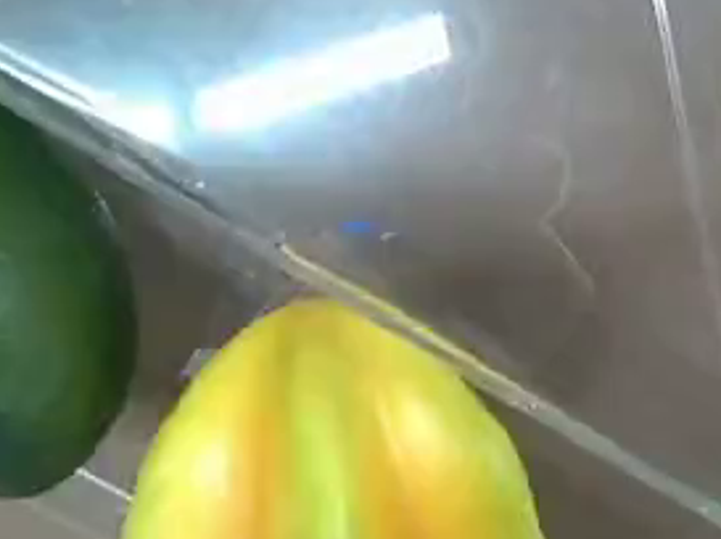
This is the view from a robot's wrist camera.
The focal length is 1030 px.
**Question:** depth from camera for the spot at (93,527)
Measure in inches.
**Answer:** 9.9 inches

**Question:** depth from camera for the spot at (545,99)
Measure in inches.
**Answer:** 9.1 inches

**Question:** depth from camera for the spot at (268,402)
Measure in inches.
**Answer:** 6.5 inches

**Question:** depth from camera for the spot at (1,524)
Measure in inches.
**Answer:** 9.9 inches

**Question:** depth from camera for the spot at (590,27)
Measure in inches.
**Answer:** 9.1 inches

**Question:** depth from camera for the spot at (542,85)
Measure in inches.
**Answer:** 9.1 inches

